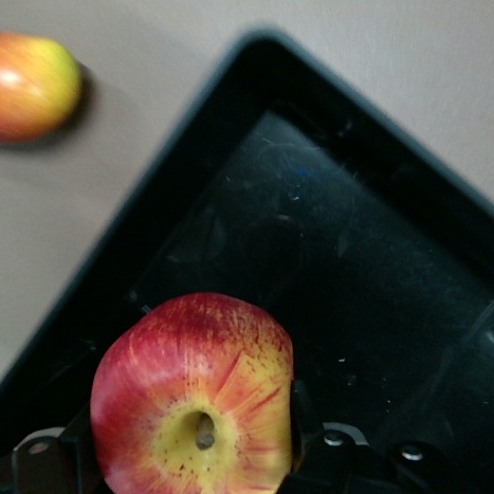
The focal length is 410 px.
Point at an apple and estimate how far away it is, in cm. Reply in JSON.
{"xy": [190, 392], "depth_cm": 11.9}
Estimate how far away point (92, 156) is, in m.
0.27
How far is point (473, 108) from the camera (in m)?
0.23
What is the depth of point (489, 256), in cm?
21.8
